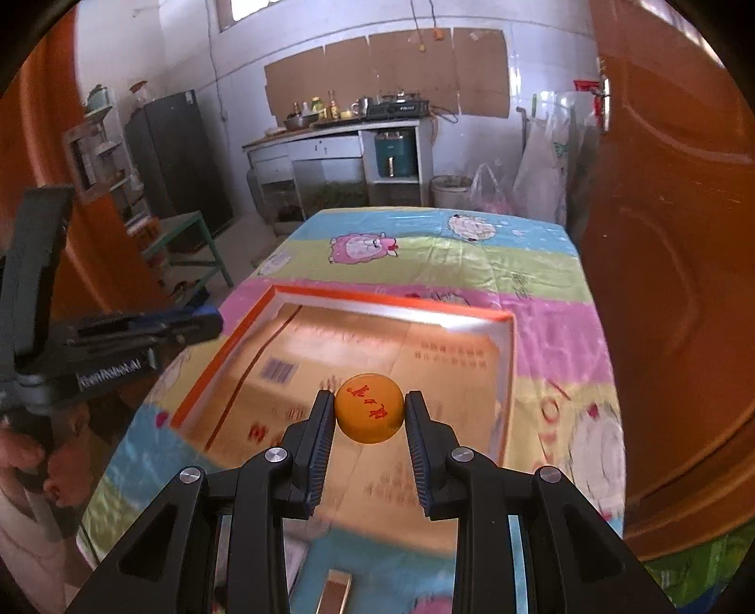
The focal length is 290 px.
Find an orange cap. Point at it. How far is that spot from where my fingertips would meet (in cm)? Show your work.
Where the fingertips would meet: at (374, 403), depth ≈ 12.9 cm
Orange cap: at (368, 401), depth ≈ 11.8 cm
Forward = object depth - fingertip depth = 11.8 - 12.9 = -1.1 cm
Right of the fingertips ≈ -0.3 cm
Down from the fingertips ≈ -0.4 cm
Distance = sqrt(forward^2 + right^2 + down^2) = sqrt((-1.1)^2 + (-0.3)^2 + (-0.4)^2) = 1.2 cm
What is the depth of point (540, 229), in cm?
46.2
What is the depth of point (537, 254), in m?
0.405
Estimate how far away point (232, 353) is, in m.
0.316
